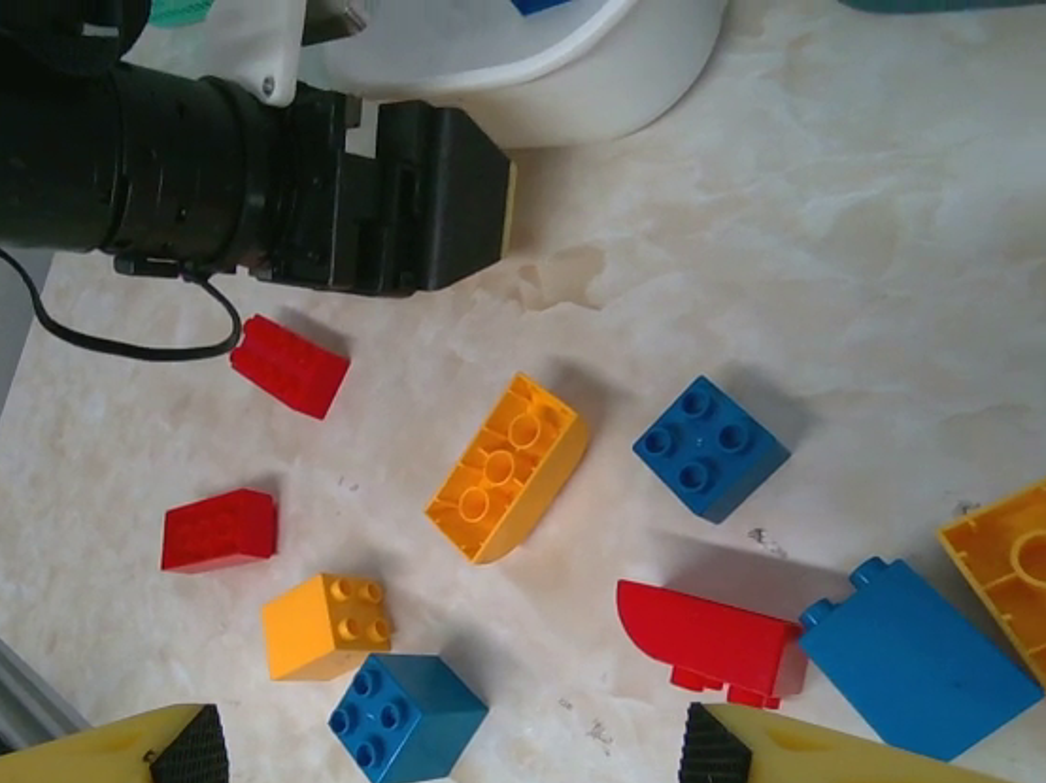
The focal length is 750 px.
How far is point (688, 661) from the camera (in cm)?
19.9
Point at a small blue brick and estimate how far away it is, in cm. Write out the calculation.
Position in the image: (705, 448)
Edges: (668, 409), (750, 491)
Size in pixels = √((750 − 668)² + (491 − 409)²) = 116 px
Real size ≈ 3.4 cm
Depth = focal length × real size ÷ size in pixels = 750 × 3.4 ÷ 116 = 22.0 cm
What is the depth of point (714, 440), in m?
0.216
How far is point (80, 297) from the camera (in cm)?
57.0
